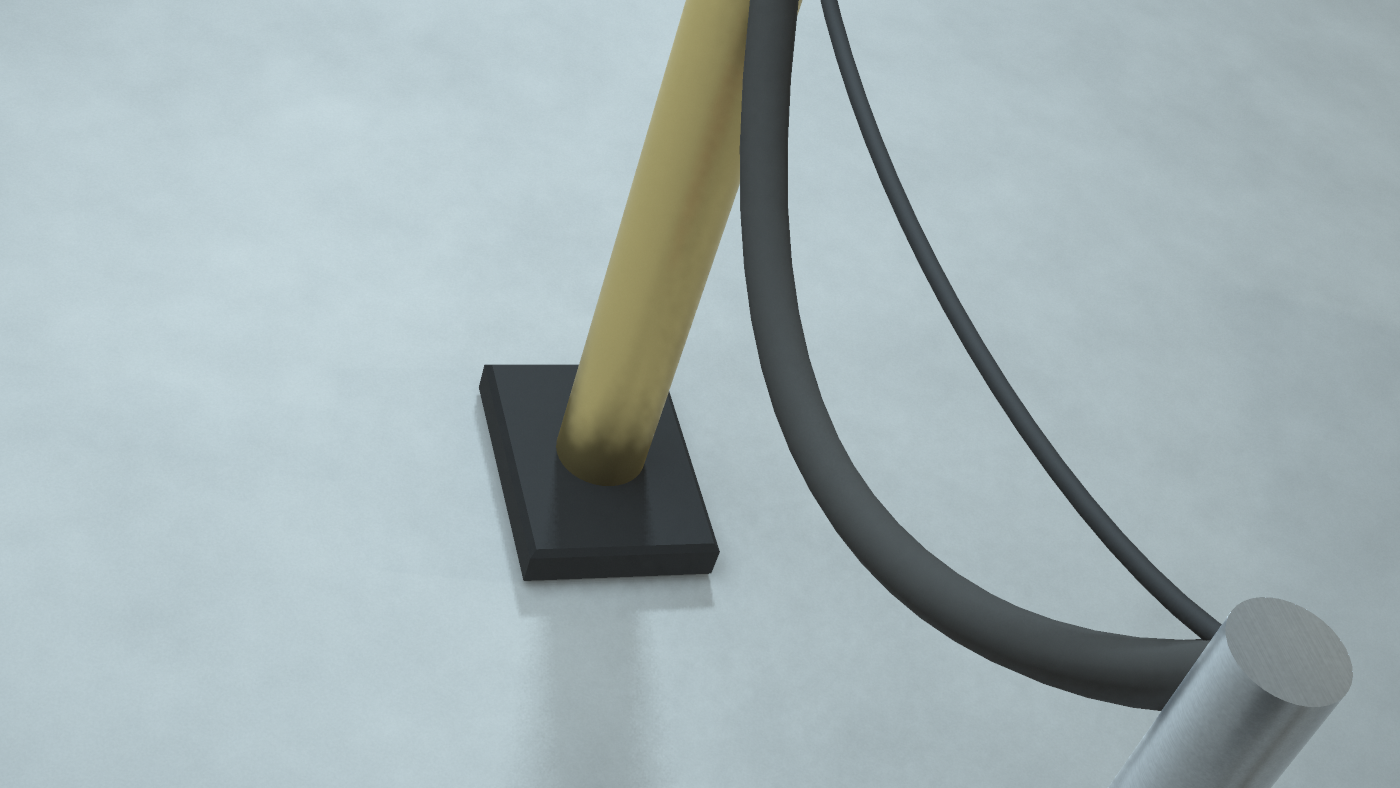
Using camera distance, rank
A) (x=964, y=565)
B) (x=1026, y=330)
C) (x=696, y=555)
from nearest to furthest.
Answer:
1. (x=696, y=555)
2. (x=964, y=565)
3. (x=1026, y=330)

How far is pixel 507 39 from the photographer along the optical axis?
81.7 cm

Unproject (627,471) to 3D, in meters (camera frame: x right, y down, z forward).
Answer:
(-0.023, 0.025, 0.637)

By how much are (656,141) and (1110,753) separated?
0.25 meters

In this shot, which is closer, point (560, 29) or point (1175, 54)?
point (560, 29)

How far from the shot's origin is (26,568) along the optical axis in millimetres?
581

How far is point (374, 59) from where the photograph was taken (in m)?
0.79

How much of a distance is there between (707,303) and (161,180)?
0.20 metres

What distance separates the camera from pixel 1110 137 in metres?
0.88

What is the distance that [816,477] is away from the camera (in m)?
0.47

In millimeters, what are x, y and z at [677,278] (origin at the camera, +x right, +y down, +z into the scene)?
(-6, -33, 577)

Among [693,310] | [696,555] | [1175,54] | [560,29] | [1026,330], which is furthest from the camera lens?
[1175,54]

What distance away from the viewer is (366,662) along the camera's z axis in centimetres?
58.7

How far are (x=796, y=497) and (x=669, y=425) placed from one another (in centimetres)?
5.1

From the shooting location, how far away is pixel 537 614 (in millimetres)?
615

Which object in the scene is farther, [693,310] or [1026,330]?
[1026,330]

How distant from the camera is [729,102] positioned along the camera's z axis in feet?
1.75

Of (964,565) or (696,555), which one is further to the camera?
(964,565)

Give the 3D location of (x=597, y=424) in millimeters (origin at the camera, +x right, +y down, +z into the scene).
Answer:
(-32, 9, 621)

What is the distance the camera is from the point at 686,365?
70.9 centimetres

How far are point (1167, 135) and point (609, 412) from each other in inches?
15.01

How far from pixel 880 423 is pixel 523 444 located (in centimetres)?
14.0

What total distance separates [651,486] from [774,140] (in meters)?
0.17
